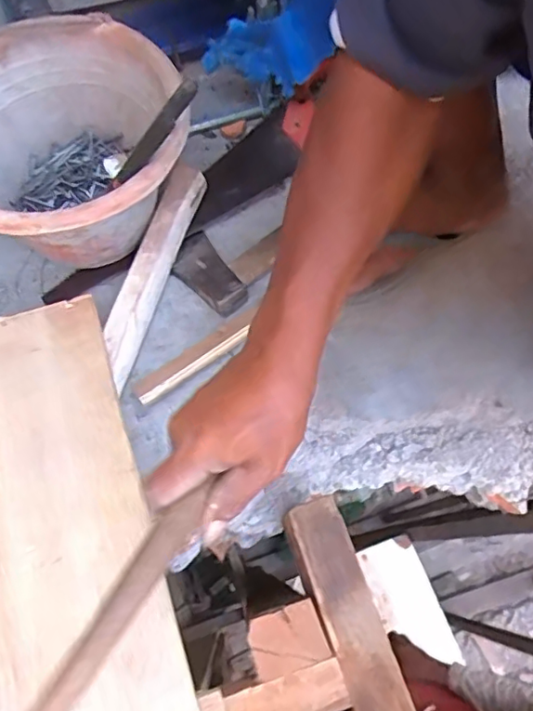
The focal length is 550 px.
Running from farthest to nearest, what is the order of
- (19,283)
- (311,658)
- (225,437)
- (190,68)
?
(190,68)
(19,283)
(311,658)
(225,437)

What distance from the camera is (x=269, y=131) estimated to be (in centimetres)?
66.8

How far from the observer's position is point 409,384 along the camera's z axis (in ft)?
1.933

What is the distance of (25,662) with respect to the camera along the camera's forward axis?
1.360 feet

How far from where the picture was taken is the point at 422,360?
23.61 inches

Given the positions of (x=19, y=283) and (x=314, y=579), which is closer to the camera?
(x=314, y=579)

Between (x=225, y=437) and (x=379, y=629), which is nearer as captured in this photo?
(x=225, y=437)

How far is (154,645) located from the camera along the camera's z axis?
434 mm

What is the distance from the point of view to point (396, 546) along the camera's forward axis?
144.9 cm

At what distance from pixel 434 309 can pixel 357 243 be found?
0.275 m

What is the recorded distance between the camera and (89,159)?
61.3cm

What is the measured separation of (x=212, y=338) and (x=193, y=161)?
24.3 centimetres

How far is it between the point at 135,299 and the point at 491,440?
406 mm

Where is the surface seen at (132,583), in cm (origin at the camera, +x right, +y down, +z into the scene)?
(-8.1, 13.5, 32.9)

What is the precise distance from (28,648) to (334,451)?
1.066 feet

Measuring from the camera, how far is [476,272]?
0.648 metres

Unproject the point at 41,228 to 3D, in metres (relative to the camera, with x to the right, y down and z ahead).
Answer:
(-0.189, -0.107, 0.447)

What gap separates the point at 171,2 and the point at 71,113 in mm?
257

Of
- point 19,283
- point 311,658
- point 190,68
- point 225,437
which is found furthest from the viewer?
point 190,68

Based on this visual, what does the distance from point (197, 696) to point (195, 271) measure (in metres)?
0.394

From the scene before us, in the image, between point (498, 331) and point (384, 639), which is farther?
point (498, 331)

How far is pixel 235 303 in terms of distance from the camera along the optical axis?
0.605 metres

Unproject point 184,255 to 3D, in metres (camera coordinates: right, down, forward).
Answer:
(-0.094, -0.115, 0.619)
